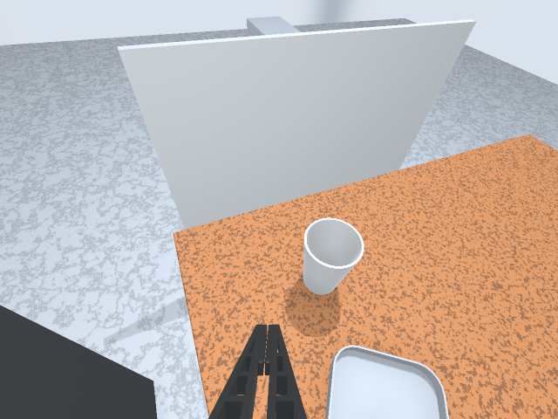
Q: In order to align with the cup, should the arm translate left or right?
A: Right
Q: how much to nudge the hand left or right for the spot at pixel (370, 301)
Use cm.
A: 14.6 cm to the right
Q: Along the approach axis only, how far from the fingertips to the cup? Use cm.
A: 27.3 cm
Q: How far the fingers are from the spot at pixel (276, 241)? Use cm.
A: 33.1 cm
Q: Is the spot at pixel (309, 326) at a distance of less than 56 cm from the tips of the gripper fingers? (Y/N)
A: Y
